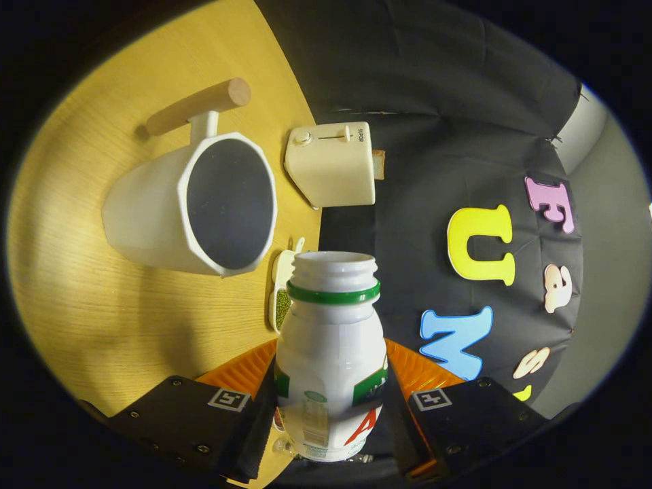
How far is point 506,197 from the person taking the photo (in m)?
0.629

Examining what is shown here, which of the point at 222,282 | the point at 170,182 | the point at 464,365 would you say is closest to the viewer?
the point at 170,182

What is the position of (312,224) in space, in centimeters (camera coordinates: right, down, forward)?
(-3.6, -6.3, 60.8)

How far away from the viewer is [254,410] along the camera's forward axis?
0.200 feet

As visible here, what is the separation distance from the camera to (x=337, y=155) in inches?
14.10

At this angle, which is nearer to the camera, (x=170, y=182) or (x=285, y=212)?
(x=170, y=182)

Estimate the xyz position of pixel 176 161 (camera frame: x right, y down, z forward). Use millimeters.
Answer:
(-69, -45, 79)

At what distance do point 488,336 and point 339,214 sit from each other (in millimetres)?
714

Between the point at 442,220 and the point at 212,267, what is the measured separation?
2.366ft

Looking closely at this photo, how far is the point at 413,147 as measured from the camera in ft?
2.391

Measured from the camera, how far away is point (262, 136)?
0.336m

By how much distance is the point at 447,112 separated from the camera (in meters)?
0.697

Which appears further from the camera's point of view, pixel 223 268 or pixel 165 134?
pixel 165 134

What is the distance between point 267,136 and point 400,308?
2.044 ft

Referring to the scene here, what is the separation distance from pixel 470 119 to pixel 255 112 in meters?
0.967

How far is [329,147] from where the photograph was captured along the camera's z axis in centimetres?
35.9

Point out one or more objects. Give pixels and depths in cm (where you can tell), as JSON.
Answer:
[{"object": "bottle", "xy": [331, 346], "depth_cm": 8.2}, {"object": "desk", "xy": [96, 305]}, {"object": "small white dish", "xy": [282, 299]}, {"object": "cup", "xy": [192, 203]}, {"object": "cream toaster", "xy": [331, 162], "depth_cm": 36.7}]

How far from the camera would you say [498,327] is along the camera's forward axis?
545 millimetres
